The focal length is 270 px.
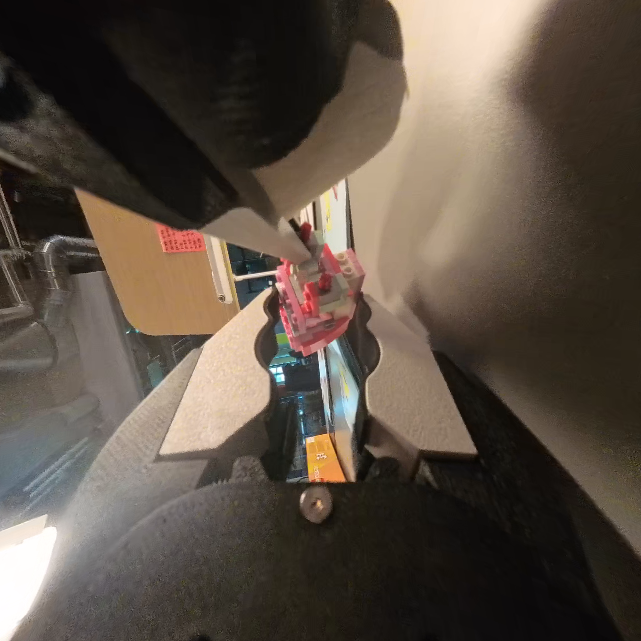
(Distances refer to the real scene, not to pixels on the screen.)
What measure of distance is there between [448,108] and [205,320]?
0.496 metres

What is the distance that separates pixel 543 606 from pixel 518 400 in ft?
0.142

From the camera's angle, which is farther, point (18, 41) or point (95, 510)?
point (95, 510)

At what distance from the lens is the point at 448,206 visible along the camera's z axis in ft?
0.290

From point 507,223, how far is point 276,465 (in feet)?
0.288

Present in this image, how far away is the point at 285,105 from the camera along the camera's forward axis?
41 mm

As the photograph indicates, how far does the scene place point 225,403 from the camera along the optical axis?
0.074m

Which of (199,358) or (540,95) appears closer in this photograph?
(540,95)

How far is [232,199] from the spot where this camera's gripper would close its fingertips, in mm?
97

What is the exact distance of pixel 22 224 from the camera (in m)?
2.462

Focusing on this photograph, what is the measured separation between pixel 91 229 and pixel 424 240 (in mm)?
574

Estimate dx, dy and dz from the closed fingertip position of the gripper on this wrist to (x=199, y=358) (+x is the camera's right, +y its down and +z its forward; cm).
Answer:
(-4.0, 2.8, -6.3)

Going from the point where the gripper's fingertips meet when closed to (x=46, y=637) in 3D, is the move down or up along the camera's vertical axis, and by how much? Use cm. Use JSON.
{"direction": "down", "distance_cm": 6.1}

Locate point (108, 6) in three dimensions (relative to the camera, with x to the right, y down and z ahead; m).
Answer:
(-0.024, -0.036, 0.030)

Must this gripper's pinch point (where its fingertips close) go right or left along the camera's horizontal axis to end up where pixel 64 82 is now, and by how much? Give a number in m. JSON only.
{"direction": "left", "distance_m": 0.029}

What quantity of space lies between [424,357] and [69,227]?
3.984 metres

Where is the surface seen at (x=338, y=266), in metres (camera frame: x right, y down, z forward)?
(0.008, -0.024, 0.120)

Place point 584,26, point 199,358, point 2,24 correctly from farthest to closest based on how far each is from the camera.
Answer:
point 199,358 → point 584,26 → point 2,24

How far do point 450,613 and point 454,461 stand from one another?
0.028 metres

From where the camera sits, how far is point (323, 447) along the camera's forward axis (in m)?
0.585

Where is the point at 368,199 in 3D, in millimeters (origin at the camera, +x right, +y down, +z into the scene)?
(29, -73, 162)

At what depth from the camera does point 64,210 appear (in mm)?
2839

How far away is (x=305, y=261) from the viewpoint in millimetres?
118

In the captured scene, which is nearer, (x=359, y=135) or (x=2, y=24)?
(x=2, y=24)

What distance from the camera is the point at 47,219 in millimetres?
2677

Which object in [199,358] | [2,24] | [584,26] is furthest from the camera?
[199,358]

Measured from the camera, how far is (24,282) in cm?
232.1
